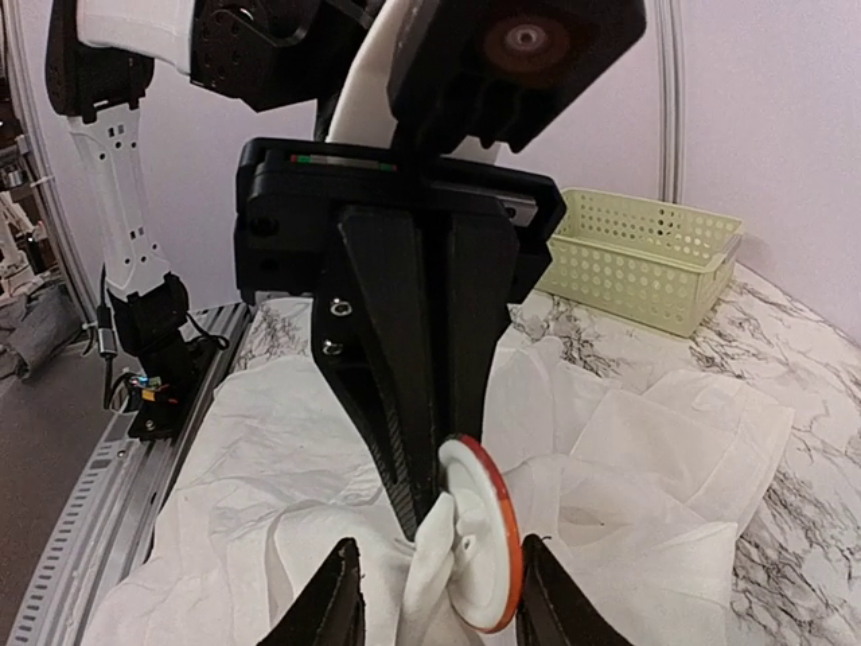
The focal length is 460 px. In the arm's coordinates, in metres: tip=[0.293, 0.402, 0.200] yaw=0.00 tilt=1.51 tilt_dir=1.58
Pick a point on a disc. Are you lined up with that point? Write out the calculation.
Disc: at (486, 586)
Where the gripper would land, going straight down: (437, 557)
Error right in the image ~ 0.010 m
Error up in the image ~ -0.014 m
Image right, in the arm's axes = (cos(yaw), sin(yaw)) = (cos(0.00), sin(0.00)) = (1.000, 0.000)
Image up, in the arm's axes = (-sin(yaw), cos(yaw)) = (0.000, 1.000)
Move = error right * image right + error up * image up = 0.010 * (1.000, 0.000) + (-0.014) * (0.000, 1.000) = (0.010, -0.014) m
New position = tip + move = (0.293, 0.402) + (0.010, -0.014) = (0.303, 0.388) m
Length of the move = sqrt(0.010**2 + (-0.014)**2) = 0.017 m
Lined up (within 0.02 m)? 0.017 < 0.02, so yes
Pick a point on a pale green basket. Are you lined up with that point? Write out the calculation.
Pale green basket: at (647, 261)
Where the gripper would land, going straight down: (437, 557)
Error right in the image ~ 0.210 m
Error up in the image ~ 0.348 m
Image right, in the arm's axes = (cos(yaw), sin(yaw)) = (cos(0.00), sin(0.00)) = (1.000, 0.000)
Image up, in the arm's axes = (-sin(yaw), cos(yaw)) = (0.000, 1.000)
Move = error right * image right + error up * image up = 0.210 * (1.000, 0.000) + 0.348 * (0.000, 1.000) = (0.210, 0.348) m
New position = tip + move = (0.293, 0.402) + (0.210, 0.348) = (0.503, 0.750) m
Length of the move = sqrt(0.210**2 + 0.348**2) = 0.406 m
Lined up (within 0.02 m)? 0.406 >= 0.02, so no
